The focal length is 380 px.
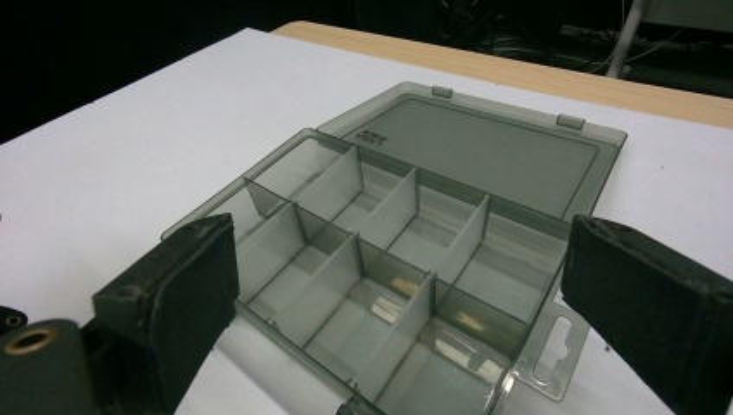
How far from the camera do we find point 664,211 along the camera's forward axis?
0.785ft

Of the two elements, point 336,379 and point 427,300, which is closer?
point 336,379

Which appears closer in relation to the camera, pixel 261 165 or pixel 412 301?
pixel 412 301

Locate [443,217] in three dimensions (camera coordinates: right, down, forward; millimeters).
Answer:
(52, 6, 250)

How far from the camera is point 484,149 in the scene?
11.88 inches

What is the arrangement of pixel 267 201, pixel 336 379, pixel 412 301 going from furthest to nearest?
pixel 267 201 → pixel 412 301 → pixel 336 379

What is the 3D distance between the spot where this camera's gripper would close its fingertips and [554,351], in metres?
0.10

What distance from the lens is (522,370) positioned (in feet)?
0.49

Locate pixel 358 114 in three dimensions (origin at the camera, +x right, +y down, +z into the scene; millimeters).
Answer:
(-5, -82, 332)

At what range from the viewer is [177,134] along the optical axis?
0.38 meters

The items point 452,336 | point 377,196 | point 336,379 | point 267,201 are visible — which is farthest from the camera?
point 377,196

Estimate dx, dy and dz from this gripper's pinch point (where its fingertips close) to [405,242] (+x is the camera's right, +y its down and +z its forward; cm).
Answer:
(1.8, 1.5, 13.4)

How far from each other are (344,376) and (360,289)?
1.99 inches

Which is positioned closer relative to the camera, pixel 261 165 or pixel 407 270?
pixel 407 270

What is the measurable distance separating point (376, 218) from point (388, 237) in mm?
26

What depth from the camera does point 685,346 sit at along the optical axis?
0.06 m

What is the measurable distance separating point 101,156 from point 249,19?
1101mm

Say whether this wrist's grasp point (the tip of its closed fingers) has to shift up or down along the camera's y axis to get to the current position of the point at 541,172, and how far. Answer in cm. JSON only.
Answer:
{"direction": "up", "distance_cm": 3.5}

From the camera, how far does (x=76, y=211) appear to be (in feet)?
1.01

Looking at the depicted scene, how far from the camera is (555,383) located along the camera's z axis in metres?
0.15

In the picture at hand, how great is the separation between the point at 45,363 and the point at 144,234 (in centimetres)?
26.4

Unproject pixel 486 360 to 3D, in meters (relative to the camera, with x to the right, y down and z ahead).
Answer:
(0.061, 0.076, 0.186)

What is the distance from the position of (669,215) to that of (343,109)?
27.6 cm

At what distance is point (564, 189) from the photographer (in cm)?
26.2

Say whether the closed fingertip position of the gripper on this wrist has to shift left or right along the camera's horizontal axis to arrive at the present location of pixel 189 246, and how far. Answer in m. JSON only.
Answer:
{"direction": "left", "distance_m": 0.042}

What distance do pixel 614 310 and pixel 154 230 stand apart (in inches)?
11.60

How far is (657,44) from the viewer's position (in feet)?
5.03
